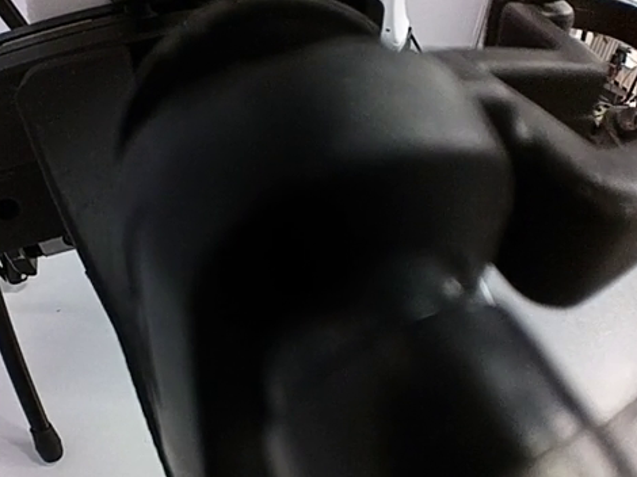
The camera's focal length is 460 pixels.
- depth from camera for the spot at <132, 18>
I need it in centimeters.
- Close to 7.4 centimeters.
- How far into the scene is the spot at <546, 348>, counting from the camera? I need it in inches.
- 15.6 inches, roughly.
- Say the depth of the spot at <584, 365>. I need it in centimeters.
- About 38.9 centimeters from the camera.
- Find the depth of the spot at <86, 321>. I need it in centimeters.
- Close to 33.8 centimeters.
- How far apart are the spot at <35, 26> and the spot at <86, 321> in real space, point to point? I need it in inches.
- 12.4 inches
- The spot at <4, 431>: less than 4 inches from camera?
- no
